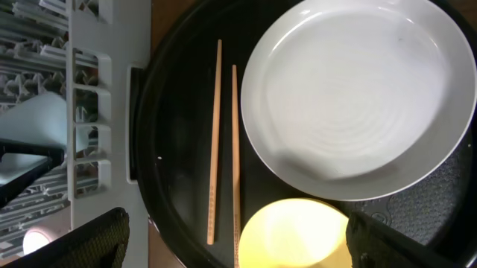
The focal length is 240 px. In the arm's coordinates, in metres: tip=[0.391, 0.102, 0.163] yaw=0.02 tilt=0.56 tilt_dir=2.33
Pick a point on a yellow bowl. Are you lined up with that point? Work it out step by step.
Yellow bowl: pixel (294, 234)
Spot straight below the gripper: (300, 163)
Offset right in the picture: about -0.004 m
Offset up in the picture: about -0.075 m
Picture right, in the arm's axes = (cos(yaw), sin(yaw)) = (cos(0.02), sin(0.02)) = (1.000, 0.020)
Picture up, in the arm's axes = (-sin(yaw), cos(yaw)) = (-0.020, 1.000)
Move = offset right * picture right + offset up * picture up = -0.004 * (1.000, 0.020) + (-0.075) * (-0.020, 1.000) = (-0.003, -0.075) m
Target = tip + move = (0.391, 0.102) + (-0.003, -0.075) = (0.388, 0.027) m
Length of the move = sqrt((-0.003)^2 + (-0.075)^2) = 0.075 m
Lined up (within 0.02 m)? 0.075 >= 0.02, so no
